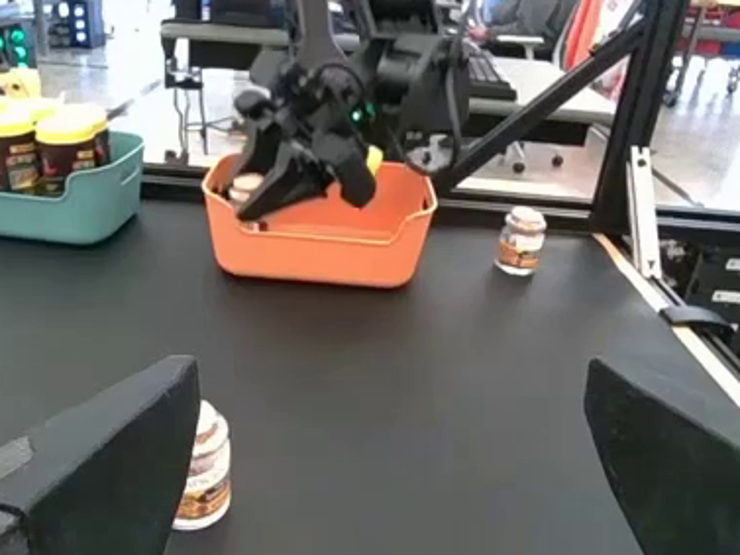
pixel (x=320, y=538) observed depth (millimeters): 329
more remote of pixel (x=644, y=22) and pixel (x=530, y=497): pixel (x=644, y=22)
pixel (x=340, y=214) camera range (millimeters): 665
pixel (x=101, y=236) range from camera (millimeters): 600
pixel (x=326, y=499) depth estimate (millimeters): 353
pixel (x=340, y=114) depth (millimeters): 507
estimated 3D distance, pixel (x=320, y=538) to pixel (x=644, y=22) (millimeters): 603
